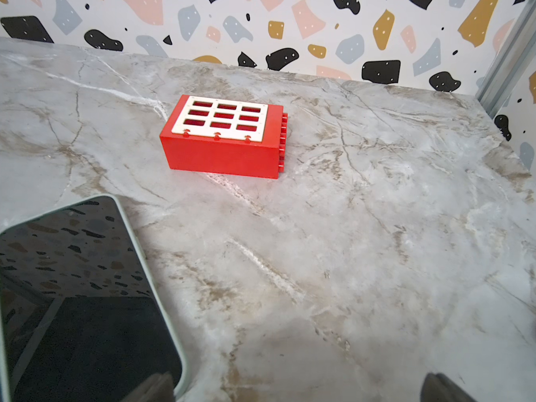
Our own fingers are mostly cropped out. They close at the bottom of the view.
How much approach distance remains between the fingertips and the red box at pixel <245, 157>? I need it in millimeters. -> The remaining forward travel before the fingers are even with the red box is 168 mm.
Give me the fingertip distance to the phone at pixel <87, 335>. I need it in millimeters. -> Right now, the phone at pixel <87, 335> is 124 mm from the gripper tips.
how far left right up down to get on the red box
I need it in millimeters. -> Aligning the claw with the red box in the gripper frame takes 48 mm left and 42 mm up.
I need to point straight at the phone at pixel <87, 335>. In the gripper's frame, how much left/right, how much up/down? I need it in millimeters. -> In the gripper's own frame, pointing the fingers straight at the phone at pixel <87, 335> calls for a shift of 115 mm left and 20 mm down.
